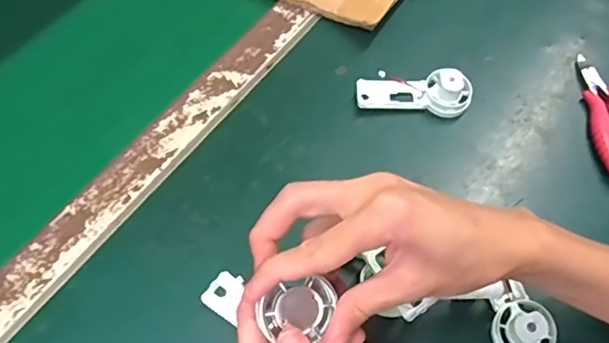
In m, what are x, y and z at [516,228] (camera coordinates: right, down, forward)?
(0.110, 0.030, 0.270)

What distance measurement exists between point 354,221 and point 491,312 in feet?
0.529

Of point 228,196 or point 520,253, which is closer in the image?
point 520,253

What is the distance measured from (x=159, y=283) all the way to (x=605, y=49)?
415 millimetres

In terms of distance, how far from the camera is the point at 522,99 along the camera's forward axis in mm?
444

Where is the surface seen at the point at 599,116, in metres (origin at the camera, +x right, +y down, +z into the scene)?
(0.241, -0.045, 0.420)

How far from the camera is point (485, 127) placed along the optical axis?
1.421ft

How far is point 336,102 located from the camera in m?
0.451

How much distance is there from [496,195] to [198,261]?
0.226m

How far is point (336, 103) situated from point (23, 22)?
33.7 centimetres

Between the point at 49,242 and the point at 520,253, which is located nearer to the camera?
the point at 520,253

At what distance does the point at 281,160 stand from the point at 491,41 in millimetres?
219

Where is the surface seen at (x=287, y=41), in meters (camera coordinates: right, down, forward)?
(-0.013, -0.115, 0.491)

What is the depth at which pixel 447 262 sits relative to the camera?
0.260m

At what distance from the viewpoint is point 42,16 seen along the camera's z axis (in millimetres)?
578

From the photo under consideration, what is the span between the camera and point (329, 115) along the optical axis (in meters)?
0.447

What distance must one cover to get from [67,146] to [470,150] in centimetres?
39.7

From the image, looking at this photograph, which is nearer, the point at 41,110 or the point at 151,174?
the point at 151,174

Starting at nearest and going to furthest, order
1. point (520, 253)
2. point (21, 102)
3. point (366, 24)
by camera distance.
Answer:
point (520, 253) → point (366, 24) → point (21, 102)

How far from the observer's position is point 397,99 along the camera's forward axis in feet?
1.466

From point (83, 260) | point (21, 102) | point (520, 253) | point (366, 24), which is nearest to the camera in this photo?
point (520, 253)

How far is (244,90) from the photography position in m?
0.466

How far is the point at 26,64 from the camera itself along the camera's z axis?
1.864ft
